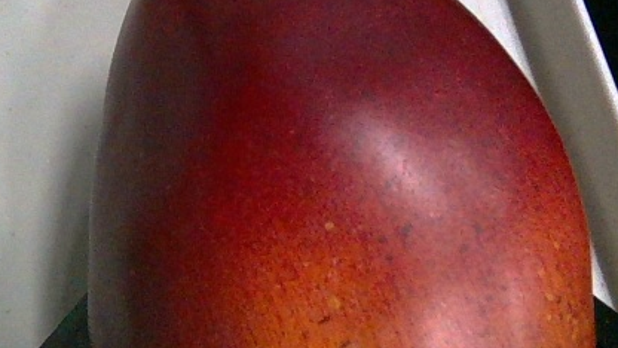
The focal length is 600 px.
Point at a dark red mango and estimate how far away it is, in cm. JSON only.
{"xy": [342, 269], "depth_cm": 5.8}
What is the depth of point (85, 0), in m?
0.12
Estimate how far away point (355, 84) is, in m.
0.06
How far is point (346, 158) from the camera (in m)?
0.06
